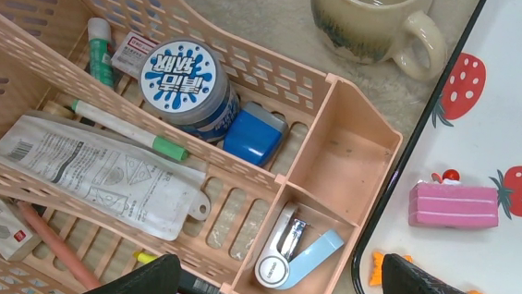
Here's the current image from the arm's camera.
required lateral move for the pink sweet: right
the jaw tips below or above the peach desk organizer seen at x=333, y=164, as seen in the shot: below
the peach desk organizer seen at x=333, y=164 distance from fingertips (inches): 7.6
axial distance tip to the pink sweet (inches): 4.4
